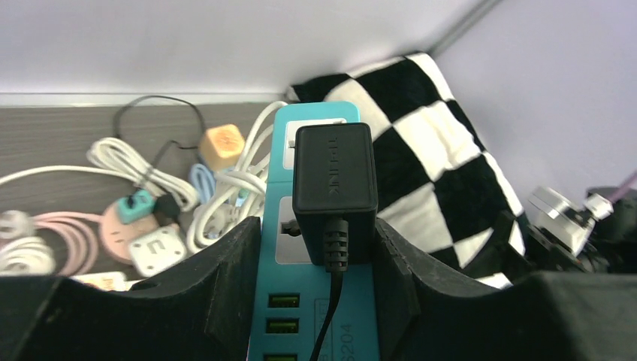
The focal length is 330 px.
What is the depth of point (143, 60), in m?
0.53
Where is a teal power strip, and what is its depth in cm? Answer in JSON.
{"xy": [293, 283], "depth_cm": 12.9}
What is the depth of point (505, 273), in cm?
45.7
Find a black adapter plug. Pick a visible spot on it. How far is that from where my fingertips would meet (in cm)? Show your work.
Where the fingertips would meet: at (312, 221), depth ≈ 14.9 cm
Black adapter plug: at (335, 193), depth ≈ 9.7 cm
Forward = object depth - fingertip depth = 9.7 - 14.9 = -5.2 cm
Right of the fingertips ≈ 0.7 cm
Down from the fingertips ≈ -1.5 cm
Straight-line distance = √(forward² + right² + down²) = √((-5.2)² + 0.7² + (-1.5)²) = 5.5 cm
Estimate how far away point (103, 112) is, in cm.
54.1
